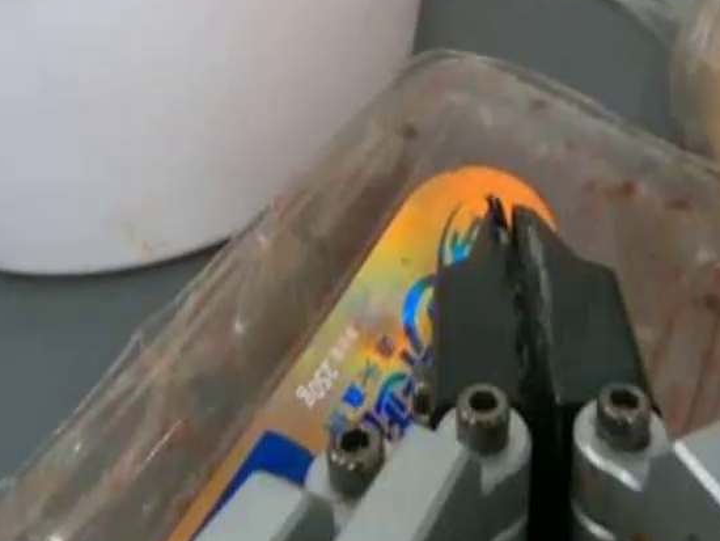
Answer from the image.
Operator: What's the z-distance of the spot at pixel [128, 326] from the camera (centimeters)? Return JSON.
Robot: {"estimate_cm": 17.1}
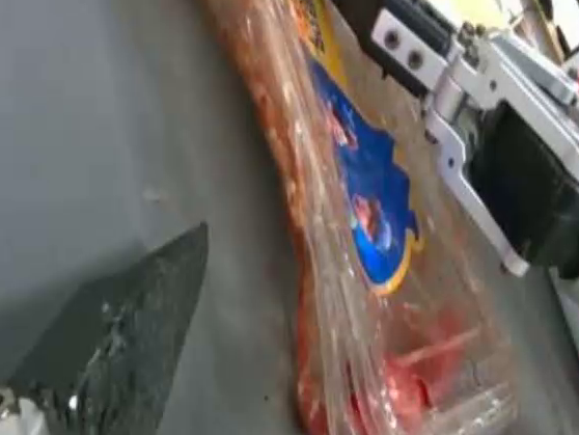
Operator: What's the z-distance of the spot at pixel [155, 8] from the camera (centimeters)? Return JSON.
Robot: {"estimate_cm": 19.0}
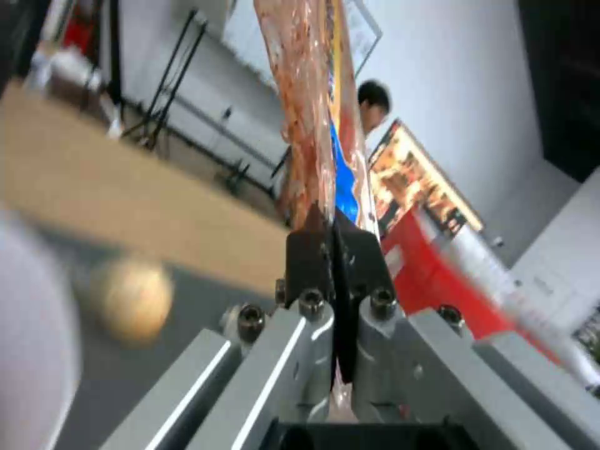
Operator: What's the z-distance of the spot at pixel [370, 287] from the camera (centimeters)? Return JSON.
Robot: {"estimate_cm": 10.4}
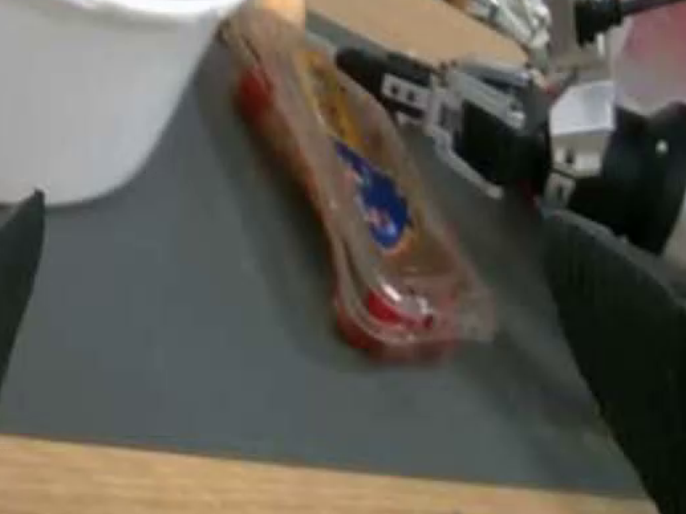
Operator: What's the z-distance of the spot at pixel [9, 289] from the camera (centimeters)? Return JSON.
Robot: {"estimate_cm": 10.7}
